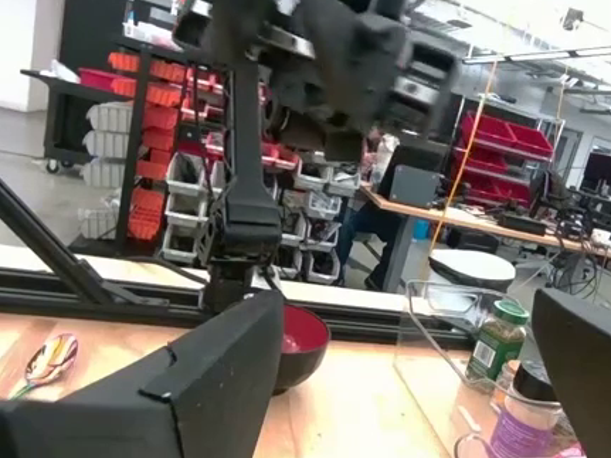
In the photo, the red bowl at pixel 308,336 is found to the left of the gripper.
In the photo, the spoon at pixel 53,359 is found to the left of the gripper.
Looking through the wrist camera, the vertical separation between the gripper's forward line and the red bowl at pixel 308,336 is 23.3 centimeters down.
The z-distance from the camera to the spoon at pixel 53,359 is 41.8 centimeters.
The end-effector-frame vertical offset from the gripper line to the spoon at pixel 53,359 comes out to 20.5 centimeters down.
